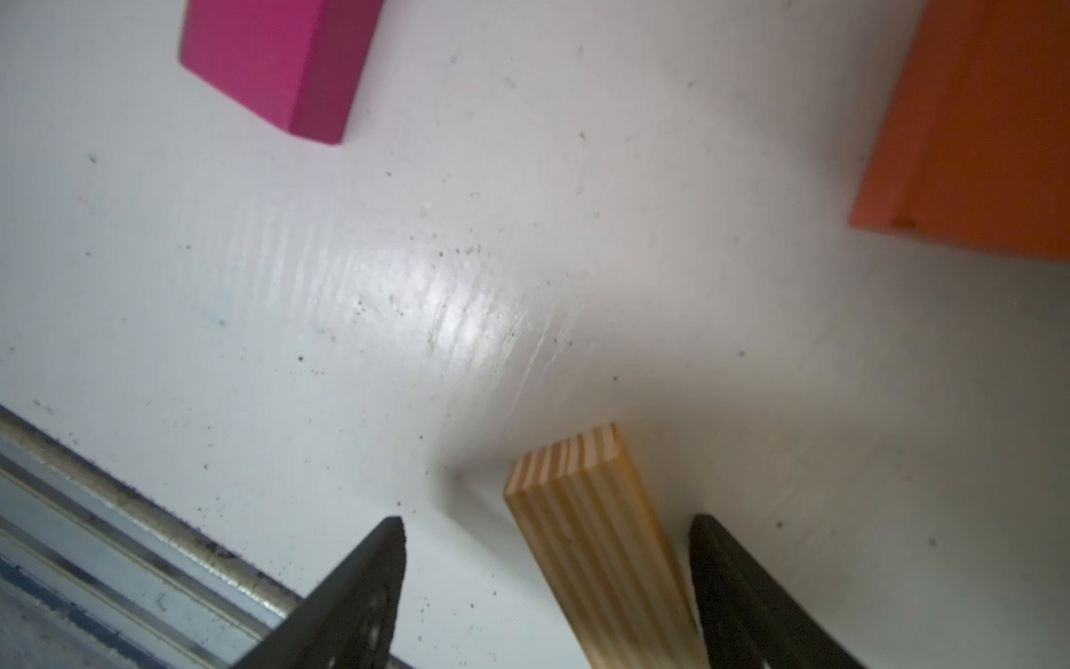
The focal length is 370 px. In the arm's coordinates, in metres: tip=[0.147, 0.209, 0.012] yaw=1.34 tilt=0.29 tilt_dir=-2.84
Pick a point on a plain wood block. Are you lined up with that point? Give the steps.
Plain wood block: at (602, 538)
Spot straight below the gripper: (546, 541)
Gap right in the image: about 0.014 m
Gap up in the image: about 0.006 m
Image right, in the arm's axes = (cos(yaw), sin(yaw)) = (cos(1.34), sin(1.34)) = (0.229, 0.973)
Image up, in the arm's axes = (-sin(yaw), cos(yaw)) = (-0.973, 0.229)
Move = gap right * image right + gap up * image up = 0.014 * (0.229, 0.973) + 0.006 * (-0.973, 0.229) = (-0.003, 0.015) m
Target = tip + move = (0.147, 0.209) + (-0.003, 0.015) = (0.144, 0.224) m
Length of the move = sqrt((-0.003)^2 + 0.015^2) = 0.015 m
Lined up (within 0.02 m)? 0.015 < 0.02, so yes
